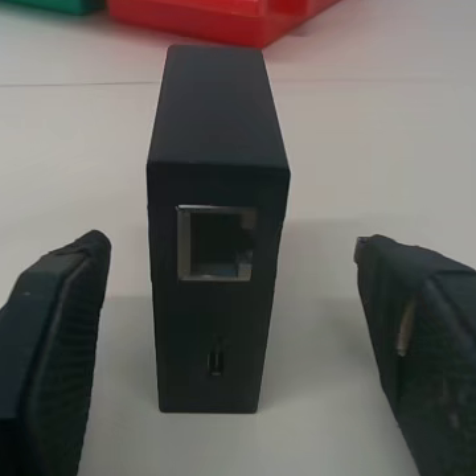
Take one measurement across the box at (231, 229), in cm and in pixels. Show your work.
Physical size ≈ 2.0 cm
Endpoints: (148, 229), (280, 229)
Size in the image = 280 − 148 = 132 px
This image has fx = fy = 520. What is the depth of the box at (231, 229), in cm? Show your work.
Distance from the camera = focal length × physical size / size in the image = 520 × 2.0 / 132 = 7.9 cm
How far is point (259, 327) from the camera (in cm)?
9.1
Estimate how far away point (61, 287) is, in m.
0.08
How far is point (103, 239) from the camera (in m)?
0.10
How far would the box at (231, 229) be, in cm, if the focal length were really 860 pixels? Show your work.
Distance from the camera = focal length × physical size / size in the image = 860 × 2.0 / 132 = 13.0 cm
